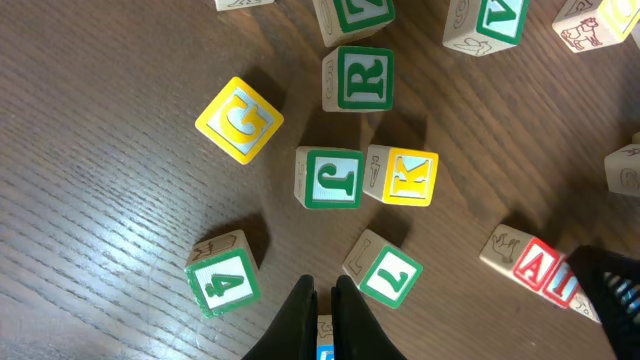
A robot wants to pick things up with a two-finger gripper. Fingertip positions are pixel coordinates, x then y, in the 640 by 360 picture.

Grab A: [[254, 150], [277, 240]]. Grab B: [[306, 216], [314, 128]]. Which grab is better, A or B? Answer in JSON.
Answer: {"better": "B", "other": "misses"}

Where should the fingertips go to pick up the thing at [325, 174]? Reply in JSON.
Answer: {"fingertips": [[318, 216], [333, 129]]}

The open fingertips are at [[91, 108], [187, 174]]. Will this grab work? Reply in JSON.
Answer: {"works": false, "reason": "misses"}

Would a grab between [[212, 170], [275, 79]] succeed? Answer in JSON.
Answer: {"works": true}

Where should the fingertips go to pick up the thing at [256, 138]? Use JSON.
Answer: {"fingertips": [[198, 86], [278, 154]]}

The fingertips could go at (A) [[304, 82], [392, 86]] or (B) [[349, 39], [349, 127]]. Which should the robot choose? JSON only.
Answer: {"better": "A", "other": "blocked"}

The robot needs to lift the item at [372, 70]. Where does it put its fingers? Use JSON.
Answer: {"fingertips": [[290, 73], [404, 80]]}

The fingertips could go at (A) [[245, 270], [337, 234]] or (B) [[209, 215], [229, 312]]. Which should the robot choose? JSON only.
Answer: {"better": "B", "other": "finger_hits_object"}

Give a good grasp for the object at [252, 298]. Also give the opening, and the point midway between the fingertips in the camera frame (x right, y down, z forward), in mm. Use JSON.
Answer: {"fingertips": [[178, 282], [271, 247]], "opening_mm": 53, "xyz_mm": [-54, 47, 181]}

